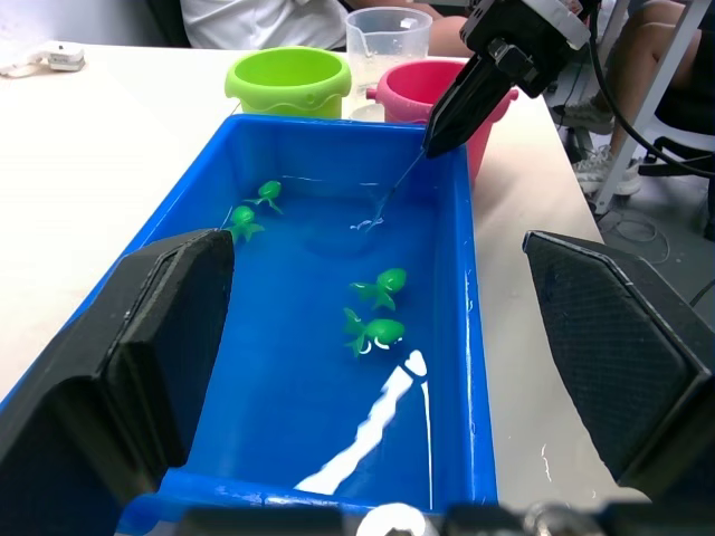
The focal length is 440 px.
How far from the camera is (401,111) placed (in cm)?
31.4

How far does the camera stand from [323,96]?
0.35 meters

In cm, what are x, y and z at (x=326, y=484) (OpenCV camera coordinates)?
(-1.4, 10.0, 20.1)

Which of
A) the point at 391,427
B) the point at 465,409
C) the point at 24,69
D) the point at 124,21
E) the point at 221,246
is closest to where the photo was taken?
the point at 221,246

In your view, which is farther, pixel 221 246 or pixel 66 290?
pixel 66 290

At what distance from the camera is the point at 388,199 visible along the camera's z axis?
35.0 centimetres

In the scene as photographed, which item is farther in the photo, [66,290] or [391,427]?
[66,290]

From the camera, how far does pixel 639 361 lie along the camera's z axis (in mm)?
62

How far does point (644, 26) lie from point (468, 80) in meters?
1.32

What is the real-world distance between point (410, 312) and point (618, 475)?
20.0 centimetres

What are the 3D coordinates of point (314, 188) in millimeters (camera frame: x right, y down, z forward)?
(-35, -66, 363)

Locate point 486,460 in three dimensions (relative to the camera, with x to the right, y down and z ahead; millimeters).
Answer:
(45, 67, 150)

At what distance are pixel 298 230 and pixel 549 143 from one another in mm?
296

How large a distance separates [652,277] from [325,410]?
7.23 inches

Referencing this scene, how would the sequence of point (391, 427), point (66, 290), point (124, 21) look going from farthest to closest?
point (124, 21)
point (66, 290)
point (391, 427)

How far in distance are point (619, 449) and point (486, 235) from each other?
28.6 cm

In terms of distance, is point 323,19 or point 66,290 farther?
point 323,19

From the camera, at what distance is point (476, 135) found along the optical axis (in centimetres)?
31.2

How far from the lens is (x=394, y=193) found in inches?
13.55

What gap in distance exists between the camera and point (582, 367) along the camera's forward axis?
7.7cm

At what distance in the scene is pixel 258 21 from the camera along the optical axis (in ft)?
2.90

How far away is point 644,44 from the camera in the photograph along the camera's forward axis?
3.913 ft

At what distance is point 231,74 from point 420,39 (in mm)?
200
